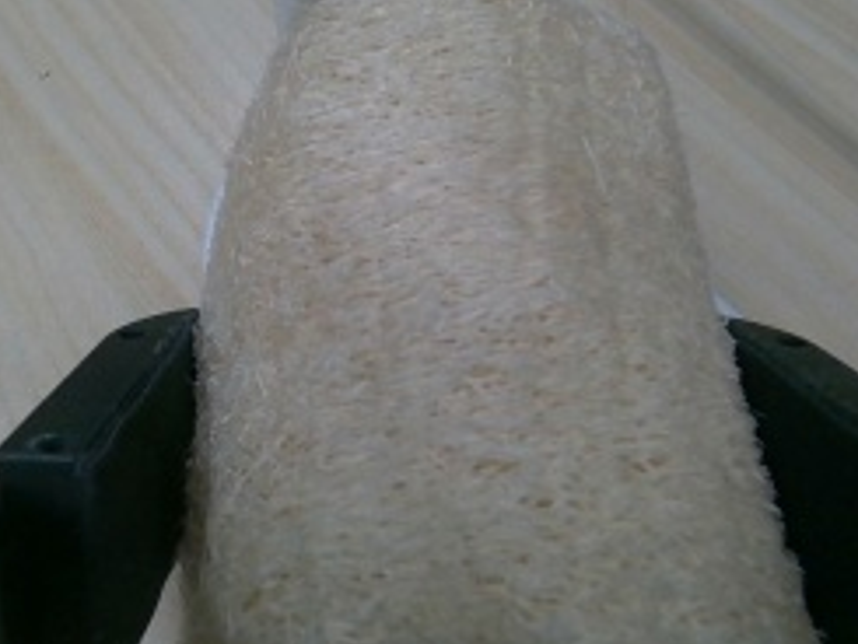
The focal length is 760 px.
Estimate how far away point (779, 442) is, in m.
0.08
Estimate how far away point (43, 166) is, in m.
0.14
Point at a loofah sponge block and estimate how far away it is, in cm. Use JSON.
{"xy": [485, 551], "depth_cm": 6.4}
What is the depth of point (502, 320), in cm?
7.4
